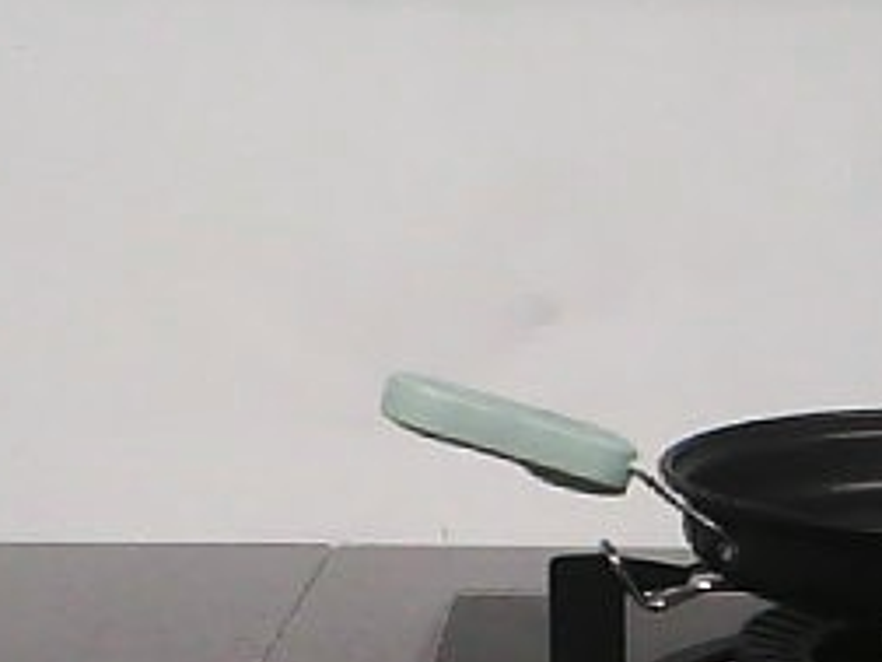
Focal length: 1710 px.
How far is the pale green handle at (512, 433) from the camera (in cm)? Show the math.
True size ≈ 6.4 cm
Edge pixels: (383, 390), (632, 473)
Apparent size = sqrt((632 - 383)^2 + (473 - 390)^2) = 262 px
Distance from the camera = focal length * true size / apparent size = 1710 * 6.4 / 262 = 41.8 cm
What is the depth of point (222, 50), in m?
0.702
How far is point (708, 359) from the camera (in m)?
0.730
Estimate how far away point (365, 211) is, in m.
0.718
